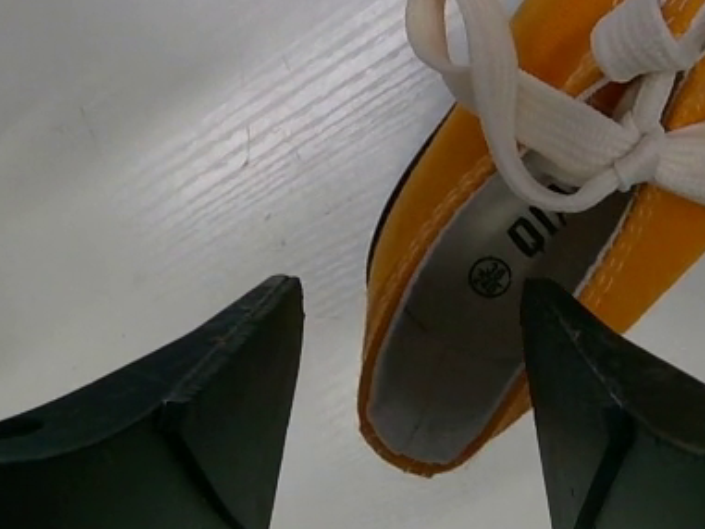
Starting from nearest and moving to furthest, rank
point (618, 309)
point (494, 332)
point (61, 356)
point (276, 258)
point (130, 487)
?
point (130, 487) → point (618, 309) → point (494, 332) → point (276, 258) → point (61, 356)

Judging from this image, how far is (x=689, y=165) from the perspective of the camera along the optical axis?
114 millimetres

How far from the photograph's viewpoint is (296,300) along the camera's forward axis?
0.477 ft

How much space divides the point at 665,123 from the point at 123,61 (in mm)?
153

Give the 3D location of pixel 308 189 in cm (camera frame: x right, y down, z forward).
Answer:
(-1.2, -2.2, 20.8)

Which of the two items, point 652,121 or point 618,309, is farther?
point 618,309

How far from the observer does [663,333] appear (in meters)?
0.20

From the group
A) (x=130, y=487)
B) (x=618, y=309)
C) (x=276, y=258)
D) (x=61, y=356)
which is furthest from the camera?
(x=61, y=356)

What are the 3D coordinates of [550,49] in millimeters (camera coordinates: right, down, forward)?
(36, -40, 128)

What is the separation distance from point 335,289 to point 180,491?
0.442 feet

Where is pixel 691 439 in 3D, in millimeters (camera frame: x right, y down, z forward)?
(31, 16, 65)

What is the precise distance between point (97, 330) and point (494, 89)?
171mm

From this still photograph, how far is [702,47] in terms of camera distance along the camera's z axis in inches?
4.17

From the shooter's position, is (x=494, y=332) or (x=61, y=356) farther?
(x=61, y=356)

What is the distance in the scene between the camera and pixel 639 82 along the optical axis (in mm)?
113

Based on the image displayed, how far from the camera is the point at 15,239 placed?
23.9 centimetres

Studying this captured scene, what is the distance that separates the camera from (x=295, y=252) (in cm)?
21.6

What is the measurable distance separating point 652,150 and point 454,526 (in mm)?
162

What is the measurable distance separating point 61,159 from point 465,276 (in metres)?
0.13

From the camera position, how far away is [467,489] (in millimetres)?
230

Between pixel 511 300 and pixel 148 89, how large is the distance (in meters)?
0.12

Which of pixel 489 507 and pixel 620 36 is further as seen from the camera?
pixel 489 507

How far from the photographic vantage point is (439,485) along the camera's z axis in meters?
0.23
